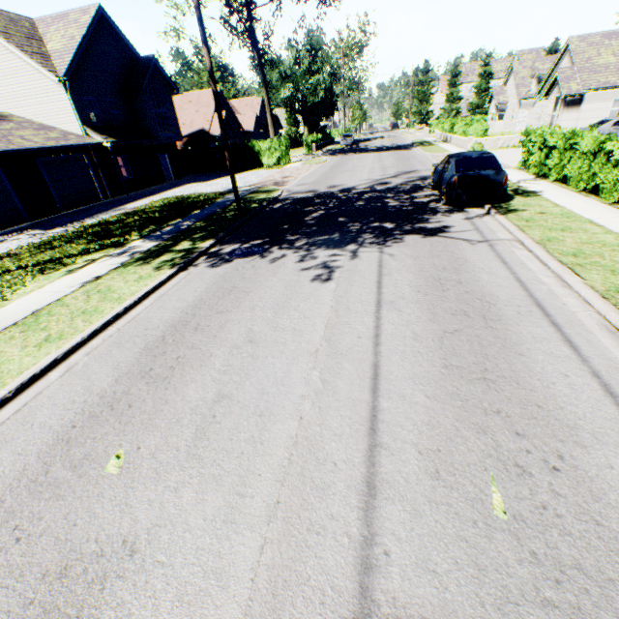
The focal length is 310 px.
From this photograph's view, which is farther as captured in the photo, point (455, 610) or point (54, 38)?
point (54, 38)

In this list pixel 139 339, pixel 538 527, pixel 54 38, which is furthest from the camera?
pixel 54 38

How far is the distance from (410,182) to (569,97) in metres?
23.4

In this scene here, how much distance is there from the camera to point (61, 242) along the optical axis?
12195 mm

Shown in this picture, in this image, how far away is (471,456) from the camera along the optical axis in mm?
3143

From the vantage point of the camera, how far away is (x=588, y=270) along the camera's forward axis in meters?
6.03

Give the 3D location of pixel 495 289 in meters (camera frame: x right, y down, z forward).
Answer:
(3.58, -0.38, 5.95)

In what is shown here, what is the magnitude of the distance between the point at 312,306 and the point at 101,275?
20.7 ft

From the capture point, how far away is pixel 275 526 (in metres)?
2.75

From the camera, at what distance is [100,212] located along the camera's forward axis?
58.1 ft

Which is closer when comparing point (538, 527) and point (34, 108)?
point (538, 527)

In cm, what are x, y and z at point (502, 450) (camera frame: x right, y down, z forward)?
(197, 144, 317)

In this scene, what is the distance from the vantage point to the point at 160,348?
534 cm

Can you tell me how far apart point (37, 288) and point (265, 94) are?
27.9 meters

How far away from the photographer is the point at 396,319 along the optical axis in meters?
5.38

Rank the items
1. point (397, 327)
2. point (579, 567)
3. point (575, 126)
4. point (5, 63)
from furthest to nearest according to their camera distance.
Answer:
point (575, 126)
point (5, 63)
point (397, 327)
point (579, 567)

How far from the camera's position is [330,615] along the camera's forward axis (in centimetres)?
222

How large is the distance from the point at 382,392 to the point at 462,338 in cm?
174

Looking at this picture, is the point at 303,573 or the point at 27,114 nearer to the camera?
the point at 303,573

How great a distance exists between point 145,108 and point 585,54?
38071 mm

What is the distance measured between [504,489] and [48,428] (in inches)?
209

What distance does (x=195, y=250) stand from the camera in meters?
9.58

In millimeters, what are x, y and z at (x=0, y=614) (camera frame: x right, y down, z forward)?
(-2404, 2374, 2408)
